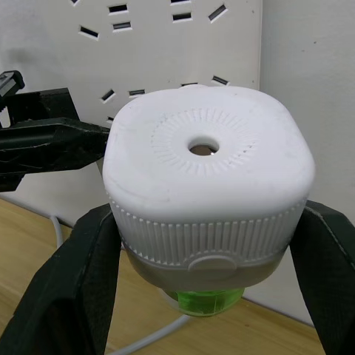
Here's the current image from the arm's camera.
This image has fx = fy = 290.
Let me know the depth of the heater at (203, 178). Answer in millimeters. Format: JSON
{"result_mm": 70}
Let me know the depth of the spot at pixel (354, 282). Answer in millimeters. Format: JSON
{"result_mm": 62}
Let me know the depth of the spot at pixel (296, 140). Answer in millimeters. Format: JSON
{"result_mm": 80}
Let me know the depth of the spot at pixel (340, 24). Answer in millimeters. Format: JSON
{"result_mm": 133}
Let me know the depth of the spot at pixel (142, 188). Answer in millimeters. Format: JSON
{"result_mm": 69}
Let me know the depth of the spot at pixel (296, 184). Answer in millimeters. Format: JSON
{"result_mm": 69}
